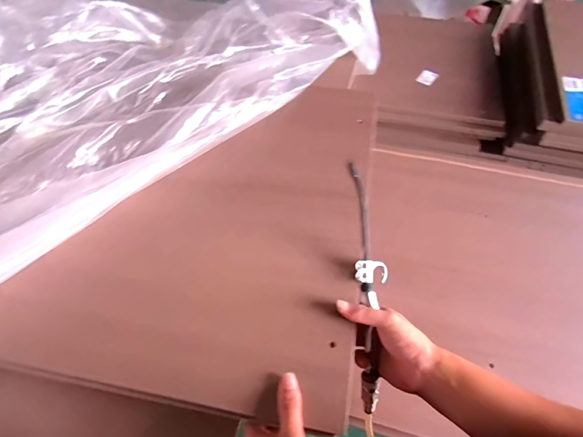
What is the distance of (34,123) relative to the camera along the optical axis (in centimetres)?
57.5

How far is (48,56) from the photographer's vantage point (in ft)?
2.315

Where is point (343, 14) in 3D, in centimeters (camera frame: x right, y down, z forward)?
(11.6, -45.5, 76.9)

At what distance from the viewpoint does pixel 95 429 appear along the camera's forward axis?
39.5 cm

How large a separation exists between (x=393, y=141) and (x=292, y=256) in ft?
2.158

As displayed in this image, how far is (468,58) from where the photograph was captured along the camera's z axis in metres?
1.069

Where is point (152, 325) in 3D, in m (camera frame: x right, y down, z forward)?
(-0.176, 0.136, 0.437)

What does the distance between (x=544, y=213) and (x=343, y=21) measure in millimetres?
599

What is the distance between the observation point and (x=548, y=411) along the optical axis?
1.127ft

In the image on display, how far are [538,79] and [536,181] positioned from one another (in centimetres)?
47.8

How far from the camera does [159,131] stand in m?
0.579

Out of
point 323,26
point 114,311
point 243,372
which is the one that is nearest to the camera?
point 243,372

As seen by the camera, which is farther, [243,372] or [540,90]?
[540,90]

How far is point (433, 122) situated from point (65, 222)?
0.942 meters

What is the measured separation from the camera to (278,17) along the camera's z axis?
714mm

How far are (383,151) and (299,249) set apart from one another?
0.429 meters

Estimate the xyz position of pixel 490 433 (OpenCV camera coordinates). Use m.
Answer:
(0.208, 0.224, 0.358)

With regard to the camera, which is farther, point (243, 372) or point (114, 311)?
point (114, 311)

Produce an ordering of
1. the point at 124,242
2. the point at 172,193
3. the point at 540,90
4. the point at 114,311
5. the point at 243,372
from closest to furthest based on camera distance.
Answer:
the point at 243,372
the point at 114,311
the point at 124,242
the point at 172,193
the point at 540,90

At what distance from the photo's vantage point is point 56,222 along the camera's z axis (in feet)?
1.473

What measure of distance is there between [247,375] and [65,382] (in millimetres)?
215

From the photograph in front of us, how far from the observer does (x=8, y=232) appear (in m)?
0.427

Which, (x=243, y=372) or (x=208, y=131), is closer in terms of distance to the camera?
(x=243, y=372)
